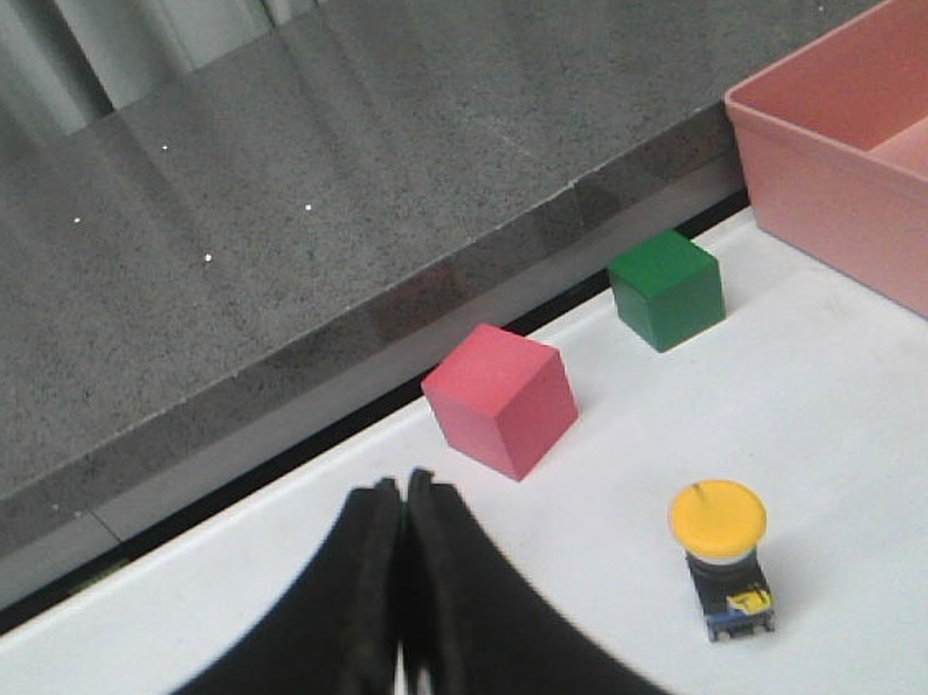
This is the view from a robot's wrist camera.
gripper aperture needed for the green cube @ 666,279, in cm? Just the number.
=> 7
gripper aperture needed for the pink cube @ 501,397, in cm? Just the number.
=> 8
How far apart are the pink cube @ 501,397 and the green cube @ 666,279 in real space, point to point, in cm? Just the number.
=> 13
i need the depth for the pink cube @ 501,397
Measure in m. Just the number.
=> 0.45
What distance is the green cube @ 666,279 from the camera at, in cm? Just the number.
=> 49
